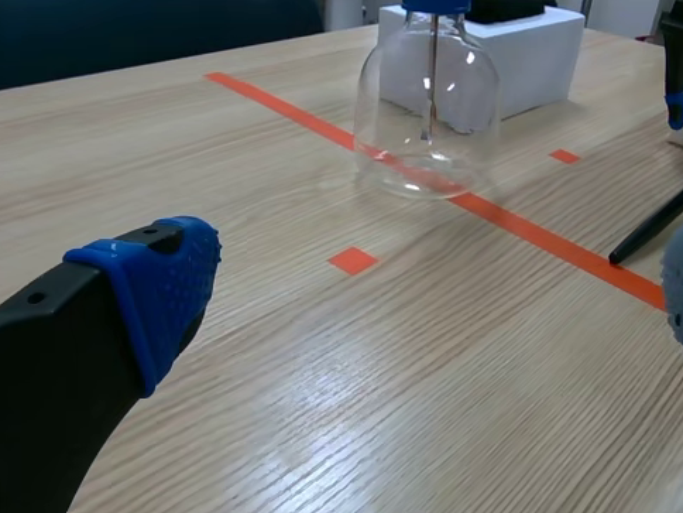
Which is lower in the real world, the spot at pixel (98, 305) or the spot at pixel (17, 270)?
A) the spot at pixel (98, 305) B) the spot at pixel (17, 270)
B) the spot at pixel (17, 270)

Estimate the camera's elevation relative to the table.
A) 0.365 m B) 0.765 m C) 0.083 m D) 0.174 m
D) 0.174 m

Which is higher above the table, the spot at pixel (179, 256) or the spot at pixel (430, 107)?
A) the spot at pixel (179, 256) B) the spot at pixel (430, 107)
A) the spot at pixel (179, 256)

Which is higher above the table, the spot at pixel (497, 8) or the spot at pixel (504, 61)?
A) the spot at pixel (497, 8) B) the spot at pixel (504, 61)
A) the spot at pixel (497, 8)

